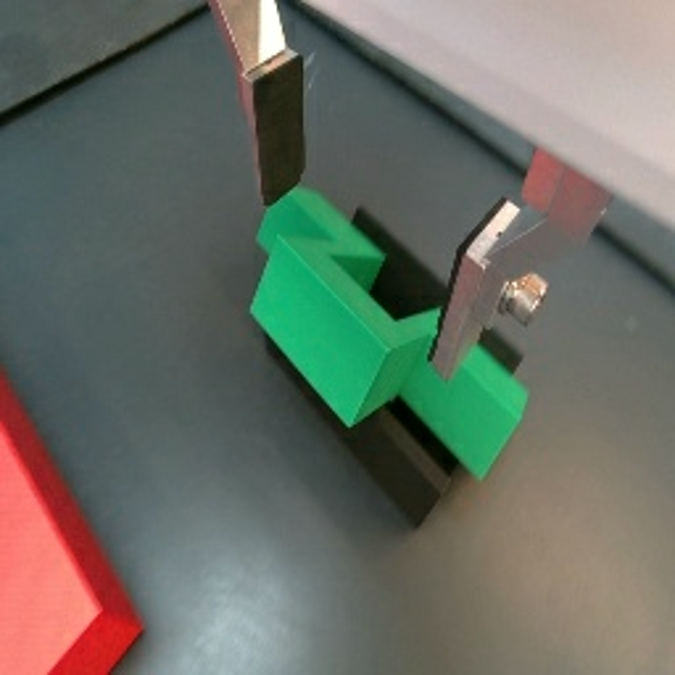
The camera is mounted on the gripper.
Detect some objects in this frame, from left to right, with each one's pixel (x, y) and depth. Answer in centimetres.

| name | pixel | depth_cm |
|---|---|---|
| red block | [64, 610] | 15.0 |
| green plastic block | [312, 299] | 16.9 |

